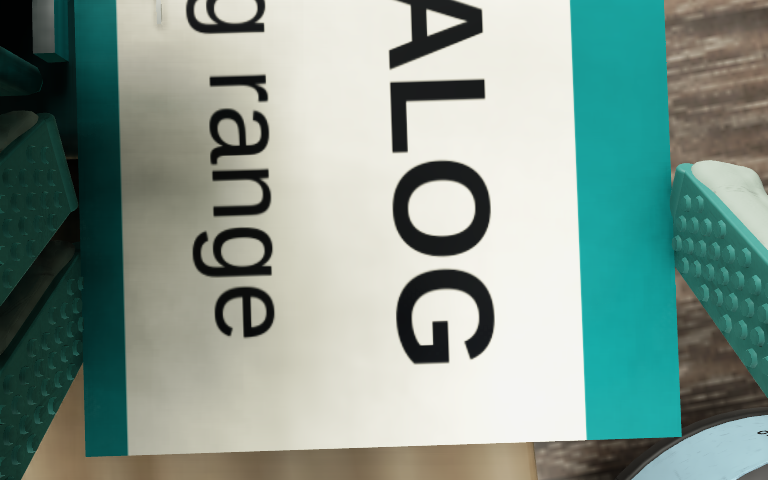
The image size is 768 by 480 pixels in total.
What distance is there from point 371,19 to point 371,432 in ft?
0.252

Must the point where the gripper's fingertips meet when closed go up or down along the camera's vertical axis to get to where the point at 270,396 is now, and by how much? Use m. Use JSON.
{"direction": "down", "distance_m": 0.031}

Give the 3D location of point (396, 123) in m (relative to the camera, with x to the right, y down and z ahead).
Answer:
(0.002, -0.022, 0.135)

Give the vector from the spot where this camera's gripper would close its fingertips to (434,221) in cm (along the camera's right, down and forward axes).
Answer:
(1.1, -0.1, 0.2)

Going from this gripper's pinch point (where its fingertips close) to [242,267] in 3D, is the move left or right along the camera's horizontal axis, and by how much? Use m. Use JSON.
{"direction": "left", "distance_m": 0.025}

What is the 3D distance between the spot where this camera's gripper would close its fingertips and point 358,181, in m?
0.009

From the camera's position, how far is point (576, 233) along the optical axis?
135 mm

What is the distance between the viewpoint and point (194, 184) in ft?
0.442

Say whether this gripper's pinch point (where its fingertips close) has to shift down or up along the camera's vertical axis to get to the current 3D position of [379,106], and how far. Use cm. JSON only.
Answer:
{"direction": "up", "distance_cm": 2.3}

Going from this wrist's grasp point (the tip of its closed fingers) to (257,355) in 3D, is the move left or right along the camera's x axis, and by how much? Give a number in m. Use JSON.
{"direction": "left", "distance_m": 0.022}

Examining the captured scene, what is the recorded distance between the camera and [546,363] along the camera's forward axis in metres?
0.134

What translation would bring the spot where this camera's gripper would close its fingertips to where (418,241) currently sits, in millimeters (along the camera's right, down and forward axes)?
(8, 3, 2)

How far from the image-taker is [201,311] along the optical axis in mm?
134

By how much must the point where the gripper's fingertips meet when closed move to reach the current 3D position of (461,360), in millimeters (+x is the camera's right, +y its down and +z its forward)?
(16, 25, 2)

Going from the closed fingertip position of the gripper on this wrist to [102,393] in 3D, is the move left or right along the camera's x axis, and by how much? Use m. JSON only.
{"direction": "left", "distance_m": 0.051}

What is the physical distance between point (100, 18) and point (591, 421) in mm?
118

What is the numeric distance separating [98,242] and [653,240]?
0.103m

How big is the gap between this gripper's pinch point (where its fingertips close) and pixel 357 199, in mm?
7

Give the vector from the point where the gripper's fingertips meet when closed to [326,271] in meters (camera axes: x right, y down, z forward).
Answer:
(-0.009, 0.008, 0.002)

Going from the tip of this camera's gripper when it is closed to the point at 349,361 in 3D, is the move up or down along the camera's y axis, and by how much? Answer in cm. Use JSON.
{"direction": "down", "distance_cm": 2.5}
